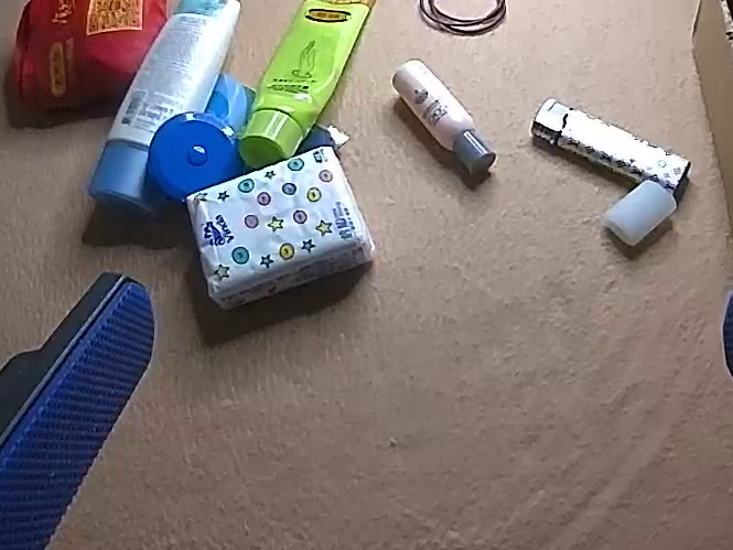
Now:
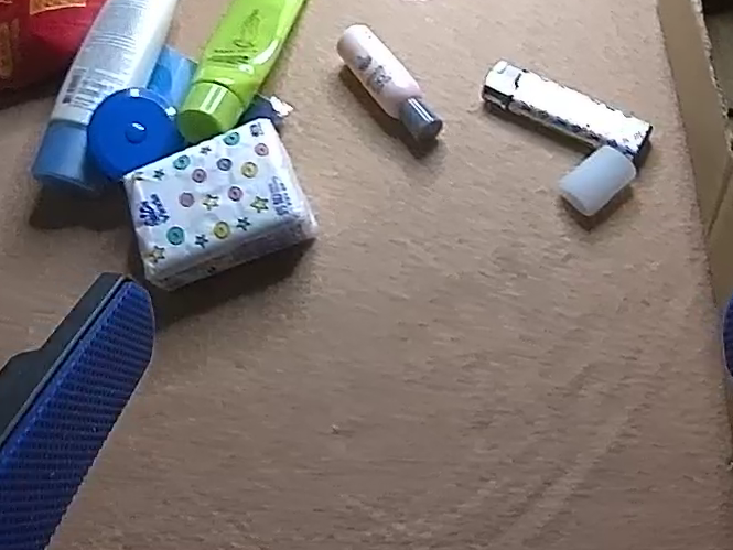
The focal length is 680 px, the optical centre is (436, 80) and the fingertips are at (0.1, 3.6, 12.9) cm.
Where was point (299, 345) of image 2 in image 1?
[357, 363]
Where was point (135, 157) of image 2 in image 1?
[197, 179]
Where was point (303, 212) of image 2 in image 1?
[364, 236]
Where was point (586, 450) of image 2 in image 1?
[628, 462]
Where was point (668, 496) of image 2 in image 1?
[703, 506]
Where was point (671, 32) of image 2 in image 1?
[708, 75]
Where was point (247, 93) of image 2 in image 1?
[307, 121]
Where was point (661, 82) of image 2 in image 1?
[697, 121]
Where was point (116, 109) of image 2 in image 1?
[176, 132]
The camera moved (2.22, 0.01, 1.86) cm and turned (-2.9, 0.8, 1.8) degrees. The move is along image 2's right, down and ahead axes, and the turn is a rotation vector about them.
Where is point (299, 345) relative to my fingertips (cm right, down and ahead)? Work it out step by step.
In image 1: (357, 363)
Lens distortion: too large to triangulate
Estimated depth: about 26.4 cm
Right of the camera: about -5.7 cm
Down from the camera: about 11.0 cm
Offset = (right, down, depth) - fingertips = (-5.7, 11.0, 26.4) - (0.1, 3.6, 12.9) = (-5.8, 7.4, 13.5) cm
If I closed now, would that point be between the fingertips? no
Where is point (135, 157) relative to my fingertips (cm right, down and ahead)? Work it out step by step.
In image 1: (197, 179)
Lens distortion: too large to triangulate
Estimated depth: about 30.3 cm
Right of the camera: about -14.5 cm
Down from the camera: about 3.7 cm
Offset = (right, down, depth) - fingertips = (-14.5, 3.7, 30.3) - (0.1, 3.6, 12.9) = (-14.6, 0.1, 17.4) cm
If I closed now, would that point be between the fingertips? no
